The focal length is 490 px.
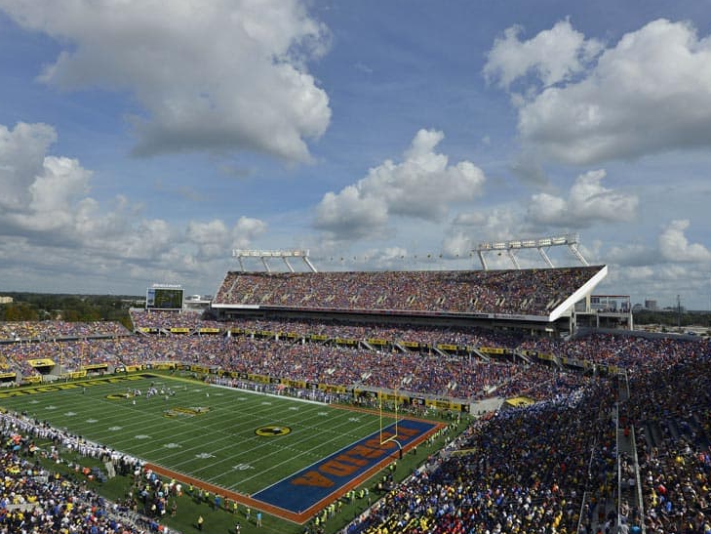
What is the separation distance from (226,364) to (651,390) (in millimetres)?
41842

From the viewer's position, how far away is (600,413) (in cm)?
2583

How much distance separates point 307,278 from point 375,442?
143ft

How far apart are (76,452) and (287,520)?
1458cm

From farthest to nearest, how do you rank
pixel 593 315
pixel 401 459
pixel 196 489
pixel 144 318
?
pixel 144 318
pixel 593 315
pixel 401 459
pixel 196 489

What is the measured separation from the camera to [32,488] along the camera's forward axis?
2021 cm

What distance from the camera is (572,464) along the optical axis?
20.0 meters

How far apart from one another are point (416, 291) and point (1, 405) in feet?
134

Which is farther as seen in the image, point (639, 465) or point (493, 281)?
point (493, 281)

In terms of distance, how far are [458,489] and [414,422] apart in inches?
627

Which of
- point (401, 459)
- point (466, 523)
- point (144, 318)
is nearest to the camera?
point (466, 523)

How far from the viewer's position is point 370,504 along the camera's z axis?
2190 centimetres

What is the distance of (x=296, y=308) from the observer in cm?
6594

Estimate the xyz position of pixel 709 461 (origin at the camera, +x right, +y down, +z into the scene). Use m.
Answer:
(11.78, 6.47, 15.71)

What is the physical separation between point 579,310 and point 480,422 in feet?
75.3

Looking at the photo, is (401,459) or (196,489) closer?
(196,489)

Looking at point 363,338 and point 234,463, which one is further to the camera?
point 363,338

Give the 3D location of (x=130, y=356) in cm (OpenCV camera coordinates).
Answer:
(-2577, 1037, 5805)

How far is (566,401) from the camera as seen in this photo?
98.1 ft

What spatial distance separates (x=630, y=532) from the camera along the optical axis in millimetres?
13556

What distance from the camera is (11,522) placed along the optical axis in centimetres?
1644

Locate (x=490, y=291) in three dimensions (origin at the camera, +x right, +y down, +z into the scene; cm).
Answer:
(1494, 276, 5397)

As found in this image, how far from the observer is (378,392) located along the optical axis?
42.6 m
